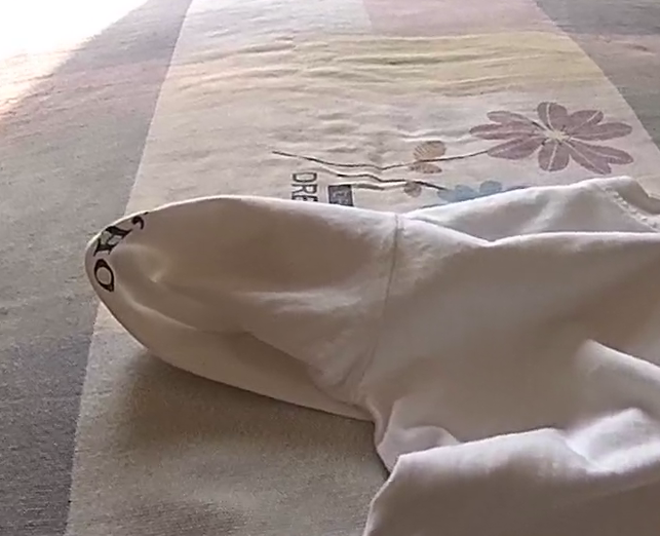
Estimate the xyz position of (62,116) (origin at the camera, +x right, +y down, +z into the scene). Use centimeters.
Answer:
(-20.5, -12.2, 55.8)

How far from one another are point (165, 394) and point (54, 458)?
0.054m

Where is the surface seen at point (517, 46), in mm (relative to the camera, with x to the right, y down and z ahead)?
(153, -192, 620)

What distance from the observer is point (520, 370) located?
29.3 centimetres

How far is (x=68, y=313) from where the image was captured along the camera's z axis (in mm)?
362

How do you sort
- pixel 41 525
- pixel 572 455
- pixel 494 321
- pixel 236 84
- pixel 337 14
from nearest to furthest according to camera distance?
pixel 572 455 → pixel 41 525 → pixel 494 321 → pixel 236 84 → pixel 337 14

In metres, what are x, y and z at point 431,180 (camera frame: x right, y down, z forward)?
(0.059, -0.053, 0.451)

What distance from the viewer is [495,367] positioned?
29.4 cm

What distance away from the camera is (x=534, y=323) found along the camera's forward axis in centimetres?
30.1

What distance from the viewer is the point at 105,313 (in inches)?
14.15

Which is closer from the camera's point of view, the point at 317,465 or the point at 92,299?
the point at 317,465

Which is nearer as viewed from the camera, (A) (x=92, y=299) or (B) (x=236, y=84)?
(A) (x=92, y=299)

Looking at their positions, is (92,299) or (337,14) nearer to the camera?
(92,299)

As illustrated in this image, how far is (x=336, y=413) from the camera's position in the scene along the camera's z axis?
0.982ft

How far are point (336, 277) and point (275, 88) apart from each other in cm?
28.3

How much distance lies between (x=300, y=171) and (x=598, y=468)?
28.3cm

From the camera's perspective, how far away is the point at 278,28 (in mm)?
673

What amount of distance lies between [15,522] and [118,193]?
232 mm

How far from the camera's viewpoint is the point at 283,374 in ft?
1.007

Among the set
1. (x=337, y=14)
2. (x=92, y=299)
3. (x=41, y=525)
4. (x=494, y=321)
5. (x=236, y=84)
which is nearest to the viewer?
(x=41, y=525)

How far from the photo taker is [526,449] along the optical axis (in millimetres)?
223

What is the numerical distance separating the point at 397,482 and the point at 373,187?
266mm
